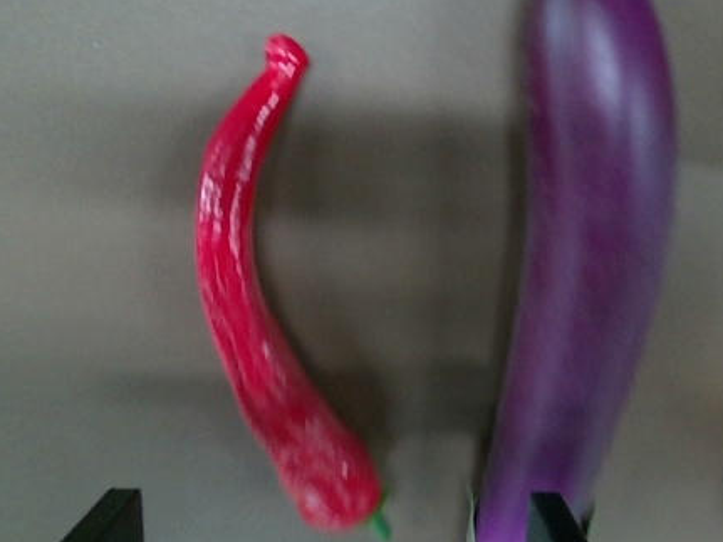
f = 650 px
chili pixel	(257, 304)
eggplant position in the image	(582, 271)
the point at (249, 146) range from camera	0.185 m
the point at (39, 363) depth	0.216 m
